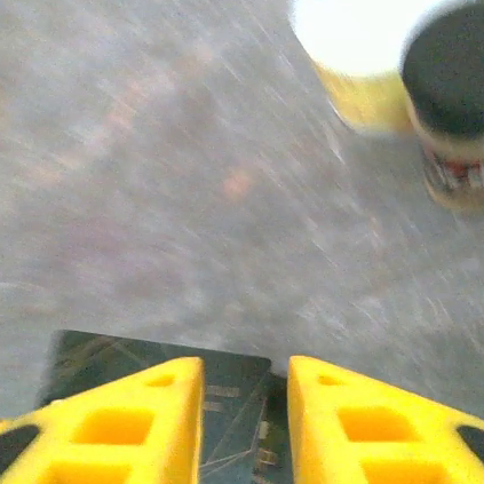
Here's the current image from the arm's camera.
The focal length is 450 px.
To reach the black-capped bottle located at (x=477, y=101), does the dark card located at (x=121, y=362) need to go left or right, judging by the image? Right.
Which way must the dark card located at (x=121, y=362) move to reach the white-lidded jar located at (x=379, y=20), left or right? Right.
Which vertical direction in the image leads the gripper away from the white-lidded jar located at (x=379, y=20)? Down.
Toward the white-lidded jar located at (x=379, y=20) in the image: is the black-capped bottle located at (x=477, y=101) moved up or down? Up.
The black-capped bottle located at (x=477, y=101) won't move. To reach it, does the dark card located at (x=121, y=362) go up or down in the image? Up.
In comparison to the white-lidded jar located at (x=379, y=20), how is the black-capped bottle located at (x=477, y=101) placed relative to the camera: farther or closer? Closer.
